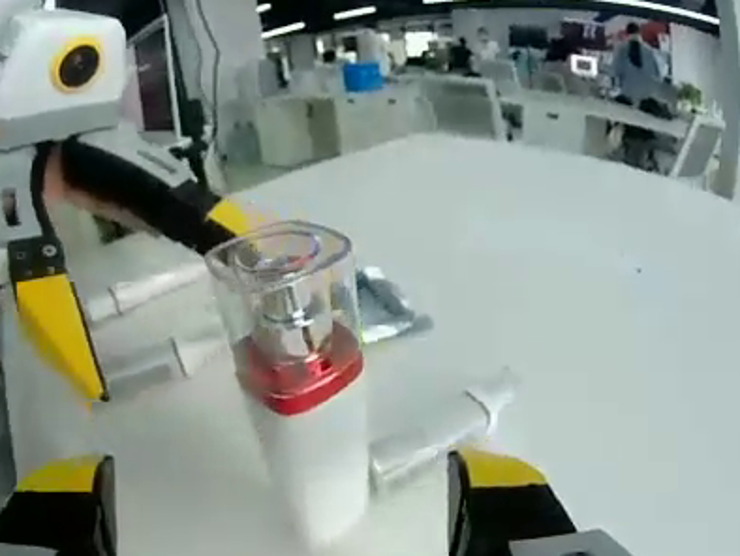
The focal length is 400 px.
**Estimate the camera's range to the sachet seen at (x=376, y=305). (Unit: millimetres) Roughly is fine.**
375mm.

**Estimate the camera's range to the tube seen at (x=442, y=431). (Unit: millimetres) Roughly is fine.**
218mm.

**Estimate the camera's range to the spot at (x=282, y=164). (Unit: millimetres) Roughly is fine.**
3778mm.

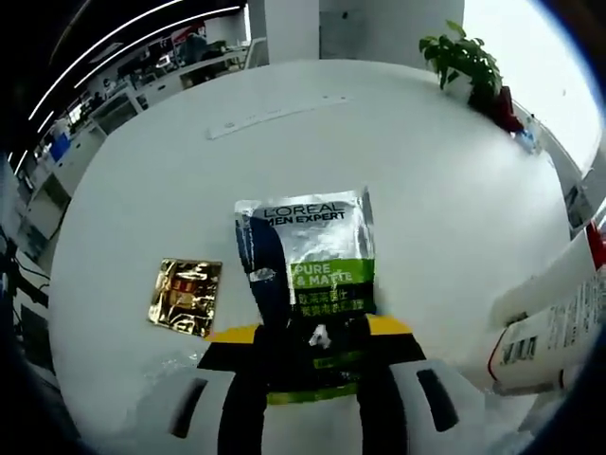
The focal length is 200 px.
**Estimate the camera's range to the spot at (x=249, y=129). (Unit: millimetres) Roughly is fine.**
263mm.

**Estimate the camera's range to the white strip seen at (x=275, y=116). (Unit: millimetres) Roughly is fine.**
286mm.

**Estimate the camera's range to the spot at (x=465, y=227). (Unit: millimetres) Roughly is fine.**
158mm.

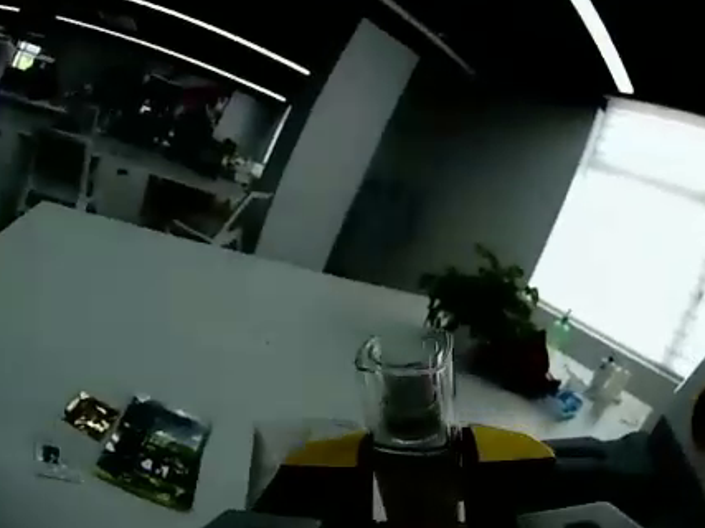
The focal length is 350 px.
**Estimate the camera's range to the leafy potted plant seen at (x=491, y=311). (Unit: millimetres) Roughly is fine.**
922mm.

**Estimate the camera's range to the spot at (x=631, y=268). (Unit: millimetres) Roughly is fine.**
1773mm.

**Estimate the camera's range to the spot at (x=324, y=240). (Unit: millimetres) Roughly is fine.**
3273mm.

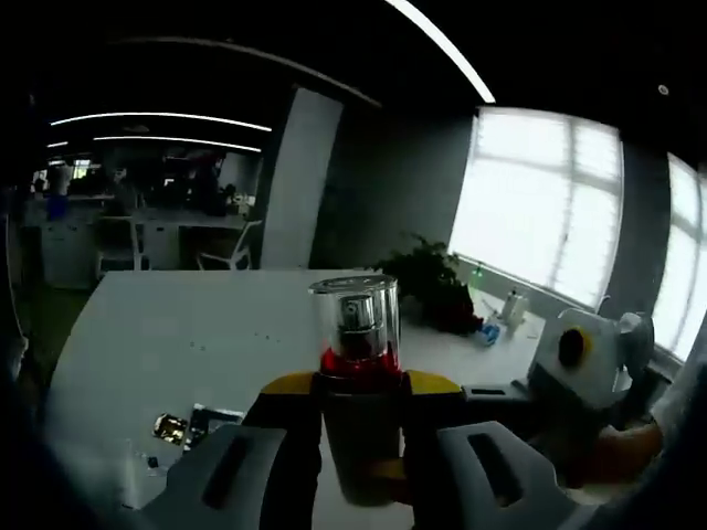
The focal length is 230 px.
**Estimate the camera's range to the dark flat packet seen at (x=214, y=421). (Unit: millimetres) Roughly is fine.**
307mm.

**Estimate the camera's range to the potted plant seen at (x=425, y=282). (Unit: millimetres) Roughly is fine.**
911mm.

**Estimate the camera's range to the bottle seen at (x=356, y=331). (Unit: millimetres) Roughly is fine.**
92mm.

